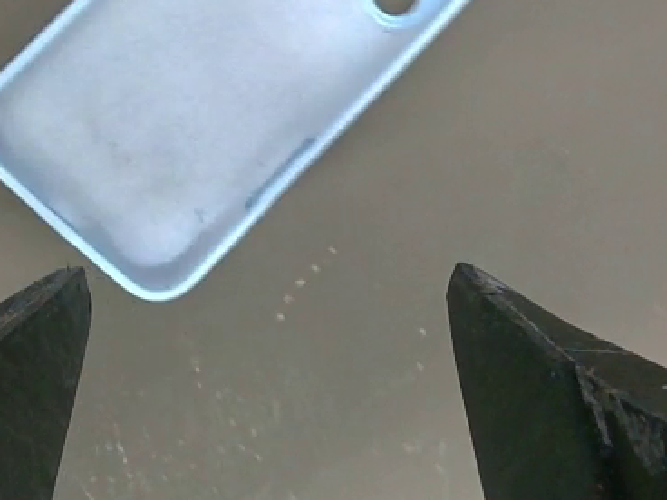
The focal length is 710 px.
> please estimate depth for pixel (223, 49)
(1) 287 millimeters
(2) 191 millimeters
(2)
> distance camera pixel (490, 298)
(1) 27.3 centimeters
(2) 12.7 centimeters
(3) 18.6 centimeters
(2)
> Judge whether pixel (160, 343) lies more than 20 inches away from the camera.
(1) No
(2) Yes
(1)
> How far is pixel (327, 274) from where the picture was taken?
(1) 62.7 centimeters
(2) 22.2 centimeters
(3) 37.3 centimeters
(2)
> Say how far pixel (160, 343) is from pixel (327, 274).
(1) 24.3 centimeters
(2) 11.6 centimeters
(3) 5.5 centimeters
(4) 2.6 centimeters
(3)
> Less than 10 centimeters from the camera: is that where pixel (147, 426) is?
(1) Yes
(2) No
(2)
